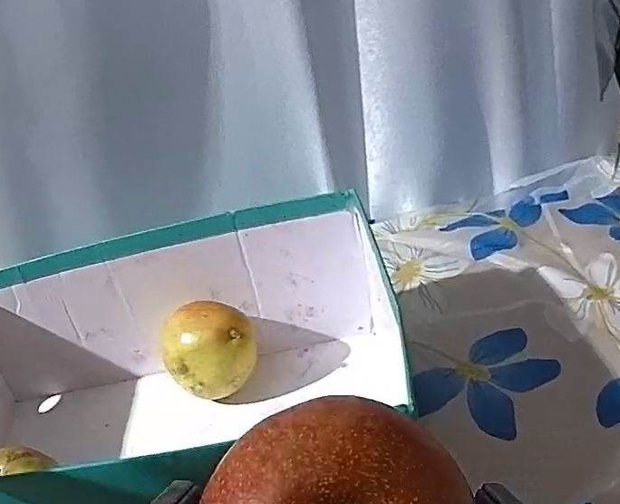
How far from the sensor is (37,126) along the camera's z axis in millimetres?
511

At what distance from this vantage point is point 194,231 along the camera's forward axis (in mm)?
424

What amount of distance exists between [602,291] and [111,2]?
43.0cm

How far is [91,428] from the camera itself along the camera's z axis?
42.9 cm

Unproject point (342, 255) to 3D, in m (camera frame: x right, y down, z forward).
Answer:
(0.021, 0.002, 0.435)

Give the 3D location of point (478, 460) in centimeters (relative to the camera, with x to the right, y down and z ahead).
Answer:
(9.0, 11.1, 34.3)

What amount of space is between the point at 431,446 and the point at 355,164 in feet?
1.621

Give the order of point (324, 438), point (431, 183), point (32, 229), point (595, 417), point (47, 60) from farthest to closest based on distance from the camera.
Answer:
point (431, 183), point (32, 229), point (47, 60), point (595, 417), point (324, 438)

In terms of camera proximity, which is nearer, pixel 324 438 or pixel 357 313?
pixel 324 438

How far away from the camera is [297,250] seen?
43.2 cm

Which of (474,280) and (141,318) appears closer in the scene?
(141,318)

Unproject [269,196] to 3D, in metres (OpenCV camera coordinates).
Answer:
(-0.036, -0.050, 0.600)

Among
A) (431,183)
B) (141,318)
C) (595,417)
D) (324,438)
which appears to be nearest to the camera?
(324,438)

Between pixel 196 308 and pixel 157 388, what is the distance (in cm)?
8.3

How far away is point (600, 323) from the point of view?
425mm

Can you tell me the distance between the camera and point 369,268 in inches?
16.37

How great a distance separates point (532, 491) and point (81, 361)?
31.7cm

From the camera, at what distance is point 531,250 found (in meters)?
0.520

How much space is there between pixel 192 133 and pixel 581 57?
34.9cm

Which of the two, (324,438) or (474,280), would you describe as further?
(474,280)

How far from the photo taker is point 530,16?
1.759 ft

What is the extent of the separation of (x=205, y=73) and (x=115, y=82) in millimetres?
73

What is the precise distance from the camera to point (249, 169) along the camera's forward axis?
586 mm
